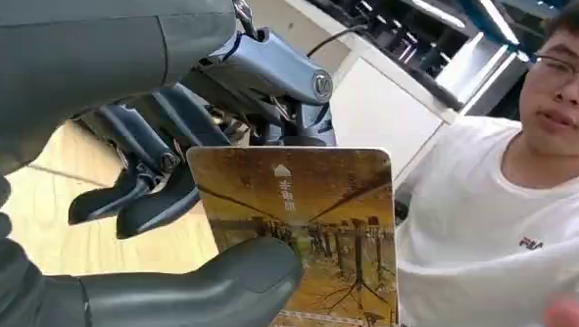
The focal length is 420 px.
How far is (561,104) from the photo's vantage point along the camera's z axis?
0.46 metres

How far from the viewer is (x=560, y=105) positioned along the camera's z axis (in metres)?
0.46

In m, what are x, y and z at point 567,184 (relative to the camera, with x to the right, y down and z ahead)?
(0.342, 0.026, 0.503)

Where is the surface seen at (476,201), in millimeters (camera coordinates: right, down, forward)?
(258, 52, 571)

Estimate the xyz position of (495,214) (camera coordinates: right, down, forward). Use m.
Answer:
(0.275, 0.069, 0.551)

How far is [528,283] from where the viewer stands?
0.51m

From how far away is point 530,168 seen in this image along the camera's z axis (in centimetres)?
53.2

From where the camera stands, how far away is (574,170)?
503 millimetres

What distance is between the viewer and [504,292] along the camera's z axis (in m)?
0.53

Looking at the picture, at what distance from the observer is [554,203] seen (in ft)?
1.66

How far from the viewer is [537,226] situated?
0.51 meters

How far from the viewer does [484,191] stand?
56.6 cm
